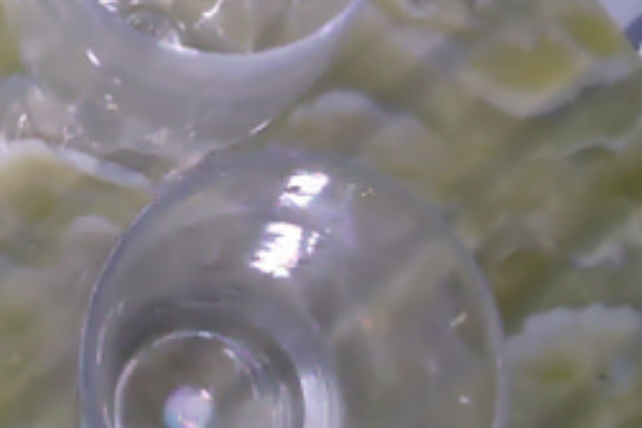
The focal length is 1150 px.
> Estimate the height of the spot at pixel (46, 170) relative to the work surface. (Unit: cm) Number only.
0.0
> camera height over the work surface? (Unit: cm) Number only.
35.5
